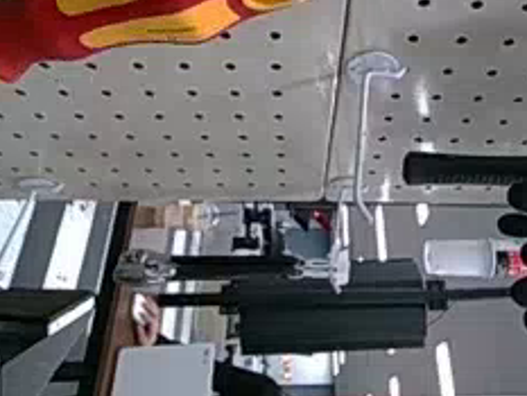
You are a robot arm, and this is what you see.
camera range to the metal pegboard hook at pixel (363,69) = 31.2 cm.
